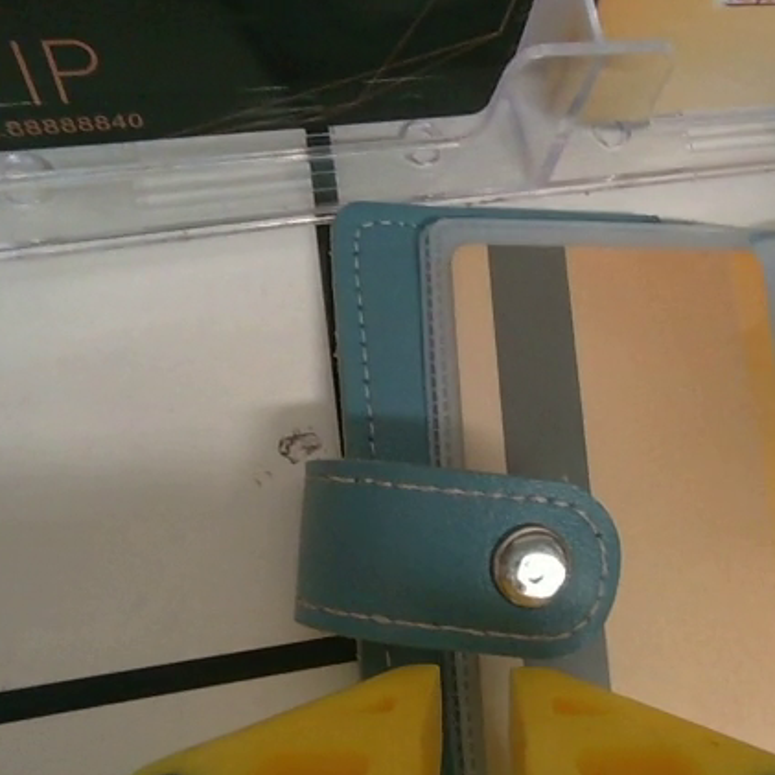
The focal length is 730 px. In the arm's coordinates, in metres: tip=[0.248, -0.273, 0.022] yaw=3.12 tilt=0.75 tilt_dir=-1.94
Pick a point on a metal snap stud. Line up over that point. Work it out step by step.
Metal snap stud: at (532, 569)
Going straight down, the gripper lands at: (459, 693)
Gap right in the image ≈ 0.004 m
Gap up in the image ≈ 0.016 m
Image right, in the arm's axes = (cos(yaw), sin(yaw)) = (cos(3.12), sin(3.12)) = (-1.000, 0.022)
Image up, in the arm's axes = (-sin(yaw), cos(yaw)) = (-0.022, -1.000)
Move = gap right × image right + gap up × image up = 0.004 × (-1.000, 0.022) + 0.016 × (-0.022, -1.000) = (-0.004, -0.016) m
Goal = tip + move = (0.248, -0.273) + (-0.004, -0.016) = (0.244, -0.289) m
Length of the move = √((-0.004)² + (-0.016)²) = 0.016 m
Lined up before moving (within 0.02 m)? 0.016 < 0.02, so yes
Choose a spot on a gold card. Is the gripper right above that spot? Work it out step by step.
Gold card: at (750, 45)
Going straight down, the gripper lands at: (459, 693)
Gap right in the image ≈ 0.050 m
Gap up in the image ≈ 0.109 m
Image right, in the arm's axes = (cos(yaw), sin(yaw)) = (cos(3.12), sin(3.12)) = (-1.000, 0.022)
Image up, in the arm's axes = (-sin(yaw), cos(yaw)) = (-0.022, -1.000)
Move = gap right × image right + gap up × image up = 0.050 × (-1.000, 0.022) + 0.109 × (-0.022, -1.000) = (-0.052, -0.108) m
Goal = tip + move = (0.248, -0.273) + (-0.052, -0.108) = (0.196, -0.381) m
Length of the move = √((-0.052)² + (-0.108)²) = 0.120 m
Lined up (within 0.02 m)? 0.120 ≥ 0.02, so no
